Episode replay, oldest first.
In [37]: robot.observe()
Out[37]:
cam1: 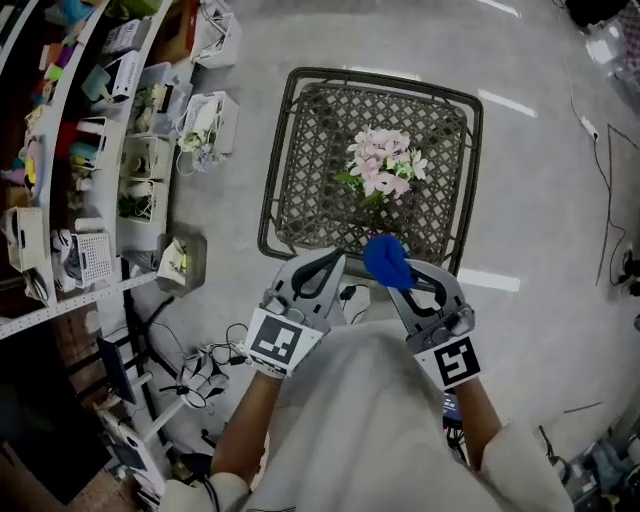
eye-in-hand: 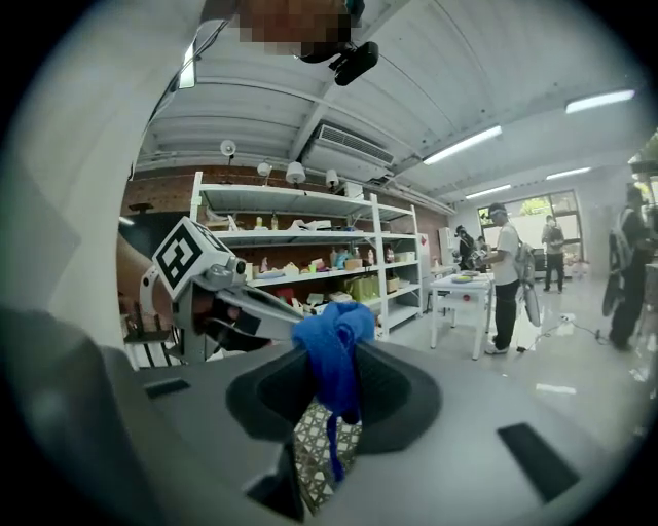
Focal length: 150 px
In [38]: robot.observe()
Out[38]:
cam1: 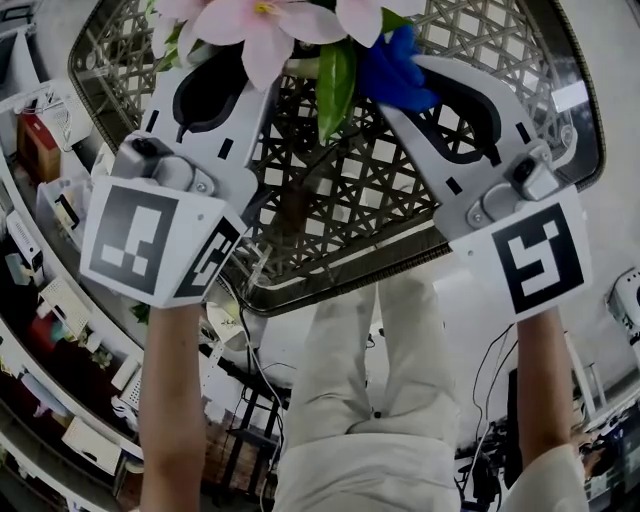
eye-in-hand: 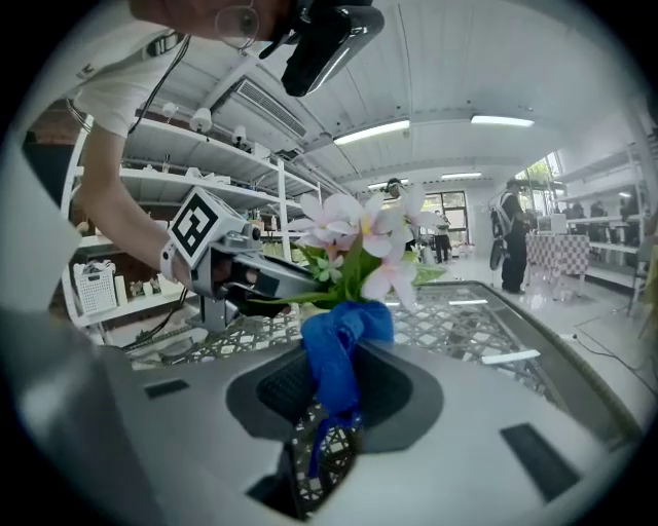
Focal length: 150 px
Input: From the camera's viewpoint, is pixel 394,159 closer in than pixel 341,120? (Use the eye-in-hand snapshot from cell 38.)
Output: no
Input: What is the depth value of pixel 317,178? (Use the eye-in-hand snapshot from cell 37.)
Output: The depth is 2.3 metres.
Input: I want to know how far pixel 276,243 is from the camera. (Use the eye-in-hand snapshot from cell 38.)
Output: I'd say 1.7 metres.
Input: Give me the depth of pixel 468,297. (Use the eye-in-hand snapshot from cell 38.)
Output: 0.3 metres, roughly.
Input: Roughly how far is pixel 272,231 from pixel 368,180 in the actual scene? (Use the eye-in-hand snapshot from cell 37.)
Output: Roughly 2.1 metres.
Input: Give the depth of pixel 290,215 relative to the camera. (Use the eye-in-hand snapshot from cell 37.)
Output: Around 2.0 metres.
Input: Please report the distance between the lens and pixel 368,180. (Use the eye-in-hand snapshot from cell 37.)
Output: Approximately 2.6 metres.
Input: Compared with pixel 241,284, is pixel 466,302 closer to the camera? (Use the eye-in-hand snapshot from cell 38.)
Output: no
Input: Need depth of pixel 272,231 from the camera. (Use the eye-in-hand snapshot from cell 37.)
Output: Close to 1.3 metres.
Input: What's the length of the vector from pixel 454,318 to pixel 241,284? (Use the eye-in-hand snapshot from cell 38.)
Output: They're about 0.3 metres apart.
